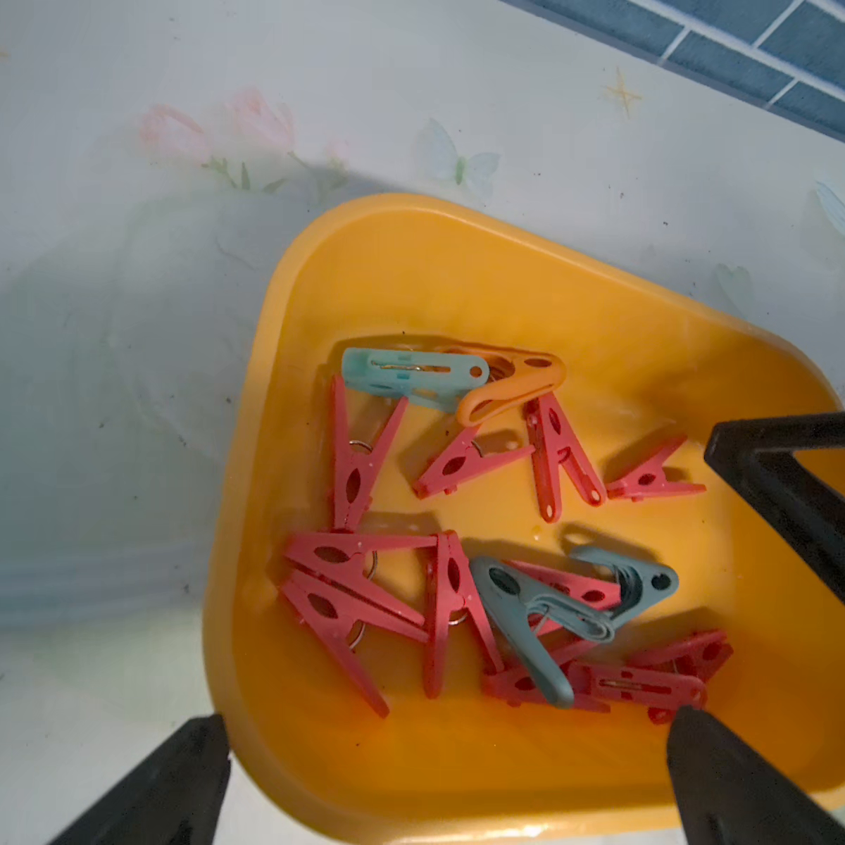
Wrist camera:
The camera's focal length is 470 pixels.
[request] Which should be considered closer to the gripper's fingertips, the red clothespin near [553, 438] or the red peg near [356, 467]?
Options: the red peg | the red clothespin
[reply] the red peg
[request] After a forward step of 8 centimeters, would the gripper's fingertips sit short of the teal clothespin near [431, 379]?
Options: Yes | No
[reply] Yes
